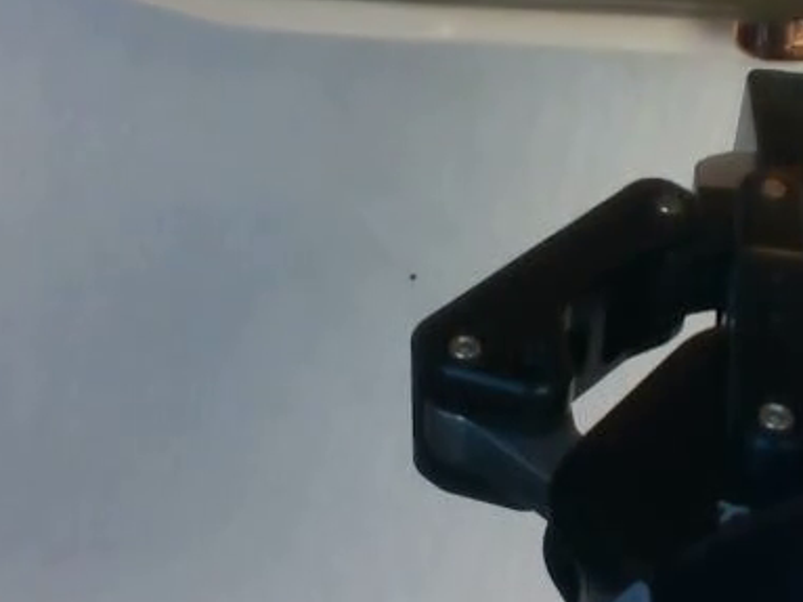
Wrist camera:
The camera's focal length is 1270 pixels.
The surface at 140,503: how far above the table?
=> Around 0.0 centimetres
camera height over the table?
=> Around 38.2 centimetres
